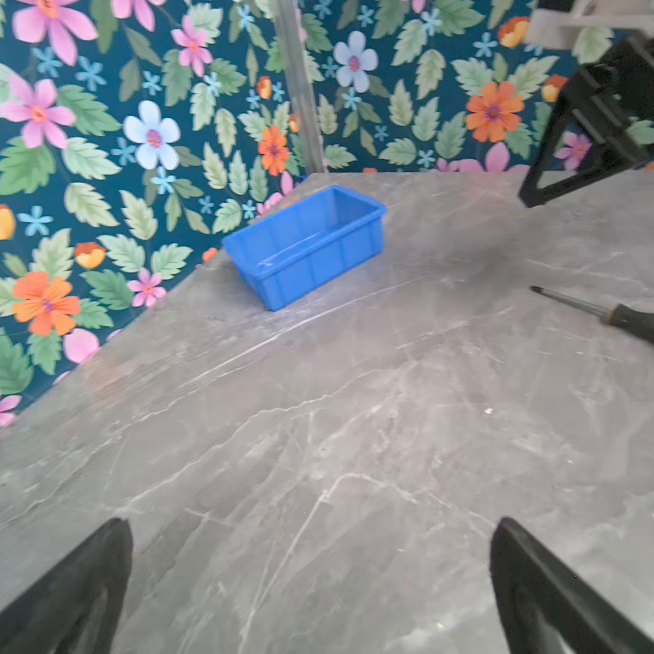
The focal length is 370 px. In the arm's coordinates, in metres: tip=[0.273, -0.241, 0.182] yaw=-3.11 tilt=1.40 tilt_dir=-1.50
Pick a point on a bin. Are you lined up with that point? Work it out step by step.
Bin: at (320, 271)
Going straight down, the gripper lands: below the image
Error right in the image ~ -0.023 m
Error up in the image ~ 0.381 m
Image right, in the arm's axes = (cos(yaw), sin(yaw)) = (cos(-3.11), sin(-3.11)) = (-1.000, -0.032)
Image up, in the arm's axes = (-sin(yaw), cos(yaw)) = (0.032, -1.000)
Move = error right * image right + error up * image up = -0.023 * (-1.000, -0.032) + 0.381 * (0.032, -1.000) = (0.035, -0.380) m
Target = tip + move = (0.273, -0.241) + (0.035, -0.380) = (0.308, -0.621) m
Distance to move = sqrt(0.035**2 + (-0.380)**2) = 0.382 m
Lined up (within 0.02 m)? 0.382 >= 0.02, so no
